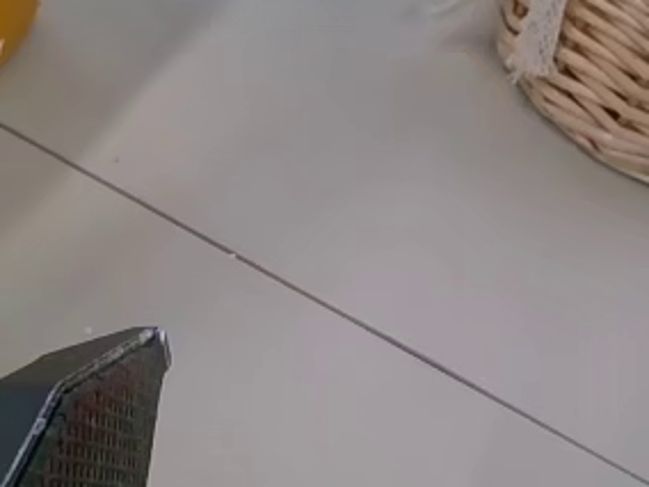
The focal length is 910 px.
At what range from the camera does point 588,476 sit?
0.947 feet

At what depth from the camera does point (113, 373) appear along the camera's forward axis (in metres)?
0.08

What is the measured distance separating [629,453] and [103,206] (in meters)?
0.20

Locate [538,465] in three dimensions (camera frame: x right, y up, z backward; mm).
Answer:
(69, -72, -286)

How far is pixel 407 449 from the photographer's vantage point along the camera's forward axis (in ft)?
0.91

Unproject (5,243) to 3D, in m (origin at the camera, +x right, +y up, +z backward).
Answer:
(-0.102, 0.000, -0.291)

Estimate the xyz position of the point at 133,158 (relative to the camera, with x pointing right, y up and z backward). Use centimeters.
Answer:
(-6.9, 3.1, -33.3)

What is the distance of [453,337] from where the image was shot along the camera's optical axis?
12.42 inches

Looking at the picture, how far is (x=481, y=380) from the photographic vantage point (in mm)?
305

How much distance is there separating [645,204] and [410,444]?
0.19 metres

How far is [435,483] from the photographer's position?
0.888ft

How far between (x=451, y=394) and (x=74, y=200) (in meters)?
0.14

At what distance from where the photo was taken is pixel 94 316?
0.28 m

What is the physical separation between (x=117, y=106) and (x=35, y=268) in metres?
0.09

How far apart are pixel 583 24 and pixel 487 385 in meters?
0.16

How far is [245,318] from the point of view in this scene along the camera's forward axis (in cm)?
29.5

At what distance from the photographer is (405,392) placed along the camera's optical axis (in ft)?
0.96

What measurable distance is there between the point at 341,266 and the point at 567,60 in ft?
0.46
